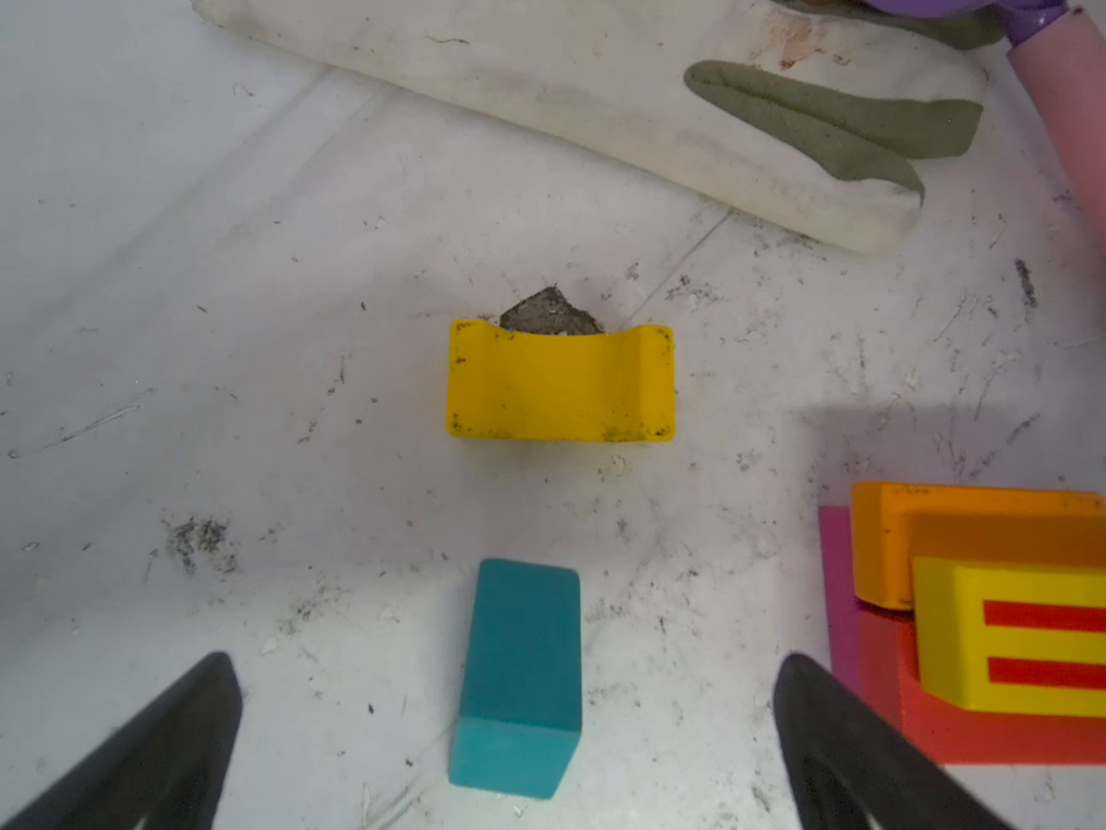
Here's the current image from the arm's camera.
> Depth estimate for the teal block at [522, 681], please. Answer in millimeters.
Around 133 millimeters.
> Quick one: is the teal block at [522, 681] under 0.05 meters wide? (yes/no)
yes
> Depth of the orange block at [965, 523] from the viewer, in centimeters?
The camera is 13 centimeters from the orange block at [965, 523].
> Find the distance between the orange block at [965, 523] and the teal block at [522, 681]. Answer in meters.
About 0.12 meters, straight-line.
